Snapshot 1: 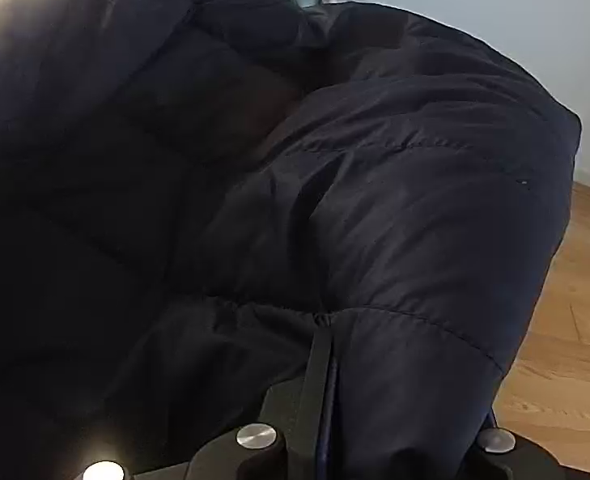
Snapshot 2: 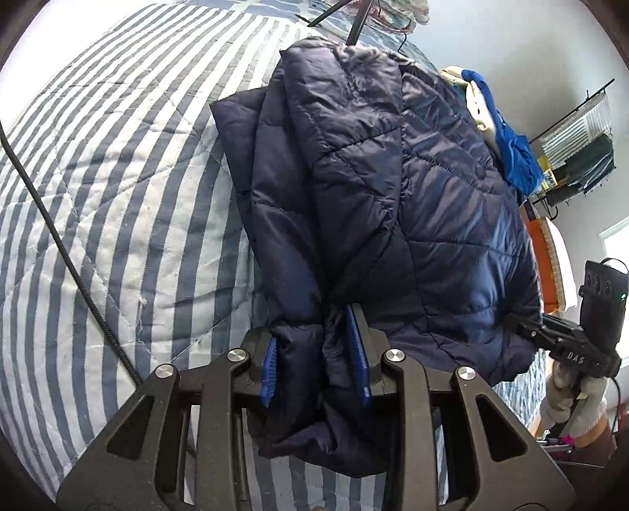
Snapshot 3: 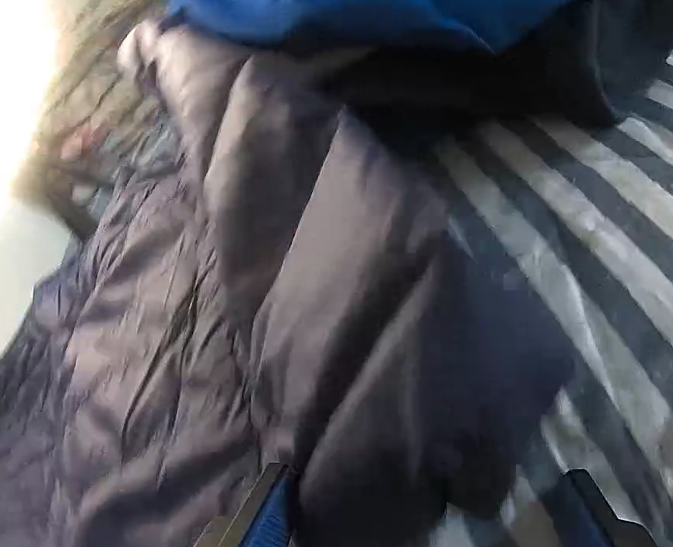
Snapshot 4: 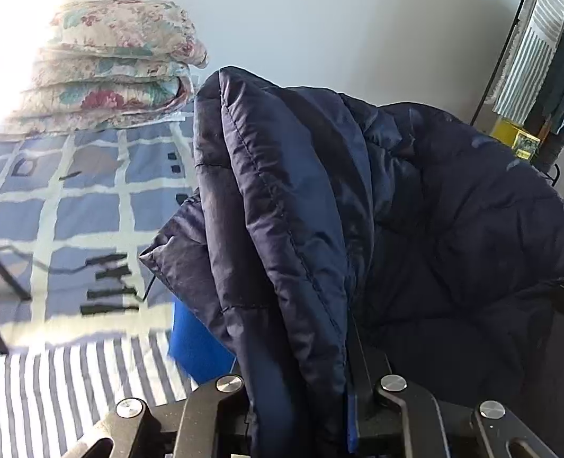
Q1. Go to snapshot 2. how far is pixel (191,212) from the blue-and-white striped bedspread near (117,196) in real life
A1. Somewhere around 57 millimeters.

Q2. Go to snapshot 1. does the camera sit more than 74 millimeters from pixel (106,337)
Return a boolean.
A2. True

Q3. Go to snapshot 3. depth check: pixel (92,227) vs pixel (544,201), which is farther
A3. Pixel (92,227) is farther.

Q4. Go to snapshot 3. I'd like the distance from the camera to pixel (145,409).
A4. Maybe 206 millimeters.

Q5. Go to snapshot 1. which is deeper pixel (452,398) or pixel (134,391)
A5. Pixel (134,391) sits farther back.

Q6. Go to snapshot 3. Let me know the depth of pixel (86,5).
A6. 800 millimeters, roughly.

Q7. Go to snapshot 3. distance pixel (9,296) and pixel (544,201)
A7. 1030 millimeters or so.

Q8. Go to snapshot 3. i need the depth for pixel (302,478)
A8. It's 113 millimeters away.

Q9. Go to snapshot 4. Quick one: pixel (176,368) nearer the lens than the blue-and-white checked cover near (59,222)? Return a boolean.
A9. True

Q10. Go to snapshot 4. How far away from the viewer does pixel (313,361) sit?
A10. About 80 millimeters.

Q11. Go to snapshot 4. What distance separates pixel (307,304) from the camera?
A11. The depth is 83 millimeters.

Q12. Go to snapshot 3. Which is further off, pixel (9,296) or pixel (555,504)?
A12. Pixel (9,296) is more distant.

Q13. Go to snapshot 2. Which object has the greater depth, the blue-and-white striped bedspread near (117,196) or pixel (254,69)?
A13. Pixel (254,69), by depth.

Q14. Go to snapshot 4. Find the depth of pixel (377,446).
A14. Its depth is about 61 millimeters.

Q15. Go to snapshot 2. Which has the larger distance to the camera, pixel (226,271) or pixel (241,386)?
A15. The more distant is pixel (226,271).

